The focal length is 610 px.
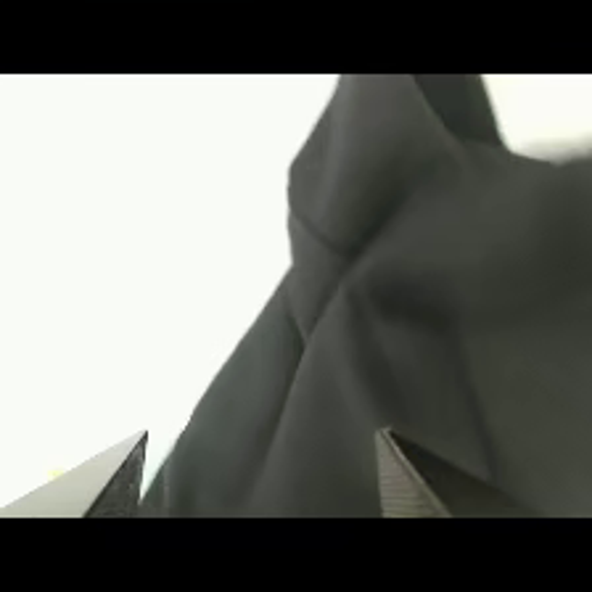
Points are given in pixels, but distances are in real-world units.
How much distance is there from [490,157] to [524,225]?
29 millimetres

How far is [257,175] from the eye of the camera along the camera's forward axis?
1.007 ft

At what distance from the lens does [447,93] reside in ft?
0.746

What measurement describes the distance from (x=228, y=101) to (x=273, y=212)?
0.197ft

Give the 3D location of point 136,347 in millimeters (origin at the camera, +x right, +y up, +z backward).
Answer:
(-84, -13, -423)

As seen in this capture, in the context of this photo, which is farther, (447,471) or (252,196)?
(252,196)

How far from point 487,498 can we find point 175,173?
0.861ft

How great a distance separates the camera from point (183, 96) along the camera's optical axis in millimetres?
326

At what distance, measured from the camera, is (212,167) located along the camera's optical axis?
0.326m

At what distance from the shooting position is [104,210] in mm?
402

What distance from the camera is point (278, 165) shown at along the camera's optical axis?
0.972ft

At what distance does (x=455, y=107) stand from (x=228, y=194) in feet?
0.433

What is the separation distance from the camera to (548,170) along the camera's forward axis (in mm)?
212

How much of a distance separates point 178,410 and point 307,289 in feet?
0.570

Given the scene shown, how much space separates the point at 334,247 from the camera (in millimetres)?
261

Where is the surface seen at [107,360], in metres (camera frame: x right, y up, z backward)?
(-0.113, -0.024, -0.455)

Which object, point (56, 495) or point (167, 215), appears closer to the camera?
point (56, 495)

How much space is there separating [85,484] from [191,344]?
9.29 inches

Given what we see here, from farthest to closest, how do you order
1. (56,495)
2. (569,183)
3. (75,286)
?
1. (75,286)
2. (569,183)
3. (56,495)

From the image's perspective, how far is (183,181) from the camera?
0.344m

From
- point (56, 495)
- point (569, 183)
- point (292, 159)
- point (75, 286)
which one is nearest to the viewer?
point (56, 495)

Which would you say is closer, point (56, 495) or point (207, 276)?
point (56, 495)

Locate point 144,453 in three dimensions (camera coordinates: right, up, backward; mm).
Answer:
(-35, -38, -188)
